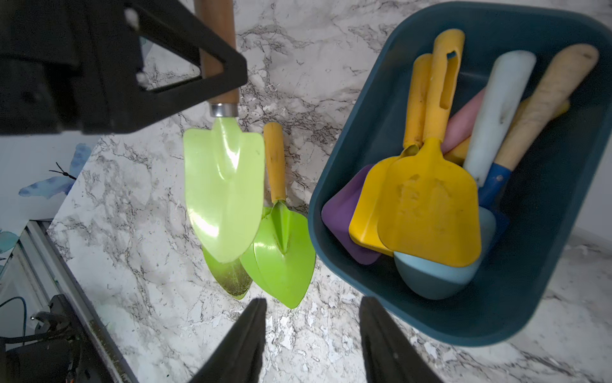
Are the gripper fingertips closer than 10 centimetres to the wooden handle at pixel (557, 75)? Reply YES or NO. NO
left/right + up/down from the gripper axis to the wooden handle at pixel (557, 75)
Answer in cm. right: 18.2 centimetres and up: 8.8 centimetres
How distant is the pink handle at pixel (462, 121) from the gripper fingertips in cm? roughly 20.4 centimetres
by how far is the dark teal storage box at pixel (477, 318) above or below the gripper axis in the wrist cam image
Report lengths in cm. down: 5.8 centimetres
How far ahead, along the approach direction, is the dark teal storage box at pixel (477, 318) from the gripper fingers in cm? roughly 3.8 centimetres
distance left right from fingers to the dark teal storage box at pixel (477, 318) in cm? right: 12.2 centimetres
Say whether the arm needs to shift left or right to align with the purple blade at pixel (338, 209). right
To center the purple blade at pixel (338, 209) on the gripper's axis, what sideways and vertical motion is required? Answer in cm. right: 3.0 centimetres and down: 2.2 centimetres
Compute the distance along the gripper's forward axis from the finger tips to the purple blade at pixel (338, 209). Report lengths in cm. roughly 11.8 centimetres
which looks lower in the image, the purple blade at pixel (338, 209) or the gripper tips the gripper tips
